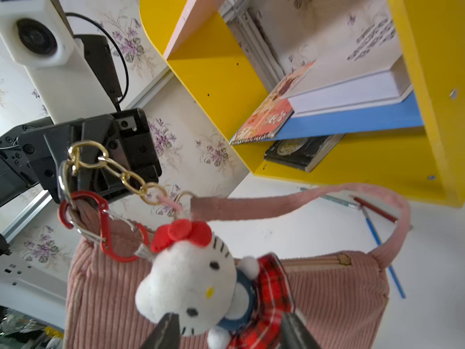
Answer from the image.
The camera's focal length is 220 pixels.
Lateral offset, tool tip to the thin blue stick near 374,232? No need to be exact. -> From here, 9 inches to the right.
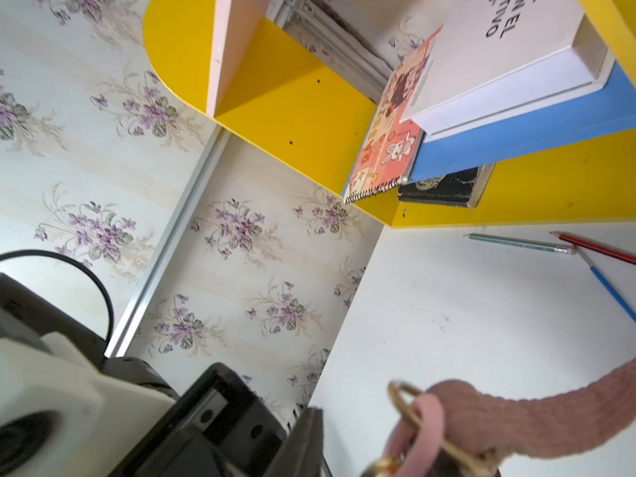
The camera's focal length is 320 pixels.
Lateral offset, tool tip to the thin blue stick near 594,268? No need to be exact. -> From here, 9 inches to the right.
